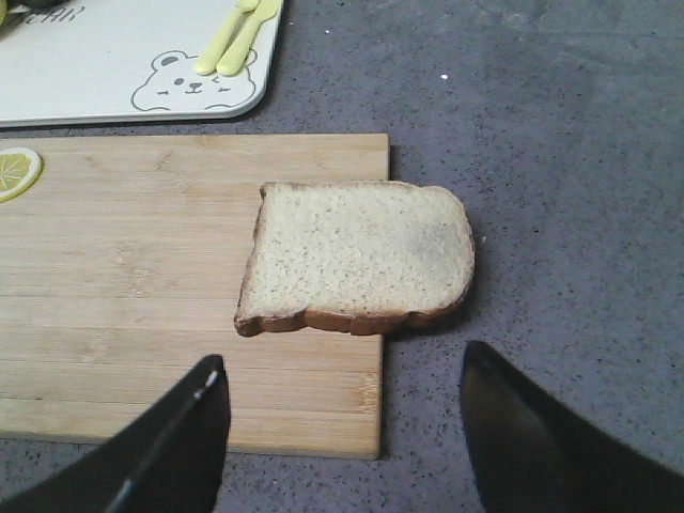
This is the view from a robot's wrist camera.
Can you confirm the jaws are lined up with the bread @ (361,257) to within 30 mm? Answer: no
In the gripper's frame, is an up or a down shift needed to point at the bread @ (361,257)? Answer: To aim directly at the bread @ (361,257), the end effector must shift, in its own frame, down.
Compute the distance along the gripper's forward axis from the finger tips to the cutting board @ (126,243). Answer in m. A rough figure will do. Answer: 0.24 m forward.
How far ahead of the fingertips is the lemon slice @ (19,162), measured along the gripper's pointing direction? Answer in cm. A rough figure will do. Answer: About 31 cm along the axis.
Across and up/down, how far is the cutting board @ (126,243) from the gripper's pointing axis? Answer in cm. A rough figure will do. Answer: Move 15 cm to the left and 6 cm down.
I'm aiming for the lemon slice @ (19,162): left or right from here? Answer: Left, I think.
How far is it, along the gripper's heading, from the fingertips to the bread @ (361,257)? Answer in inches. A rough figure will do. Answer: Around 8 in forward.
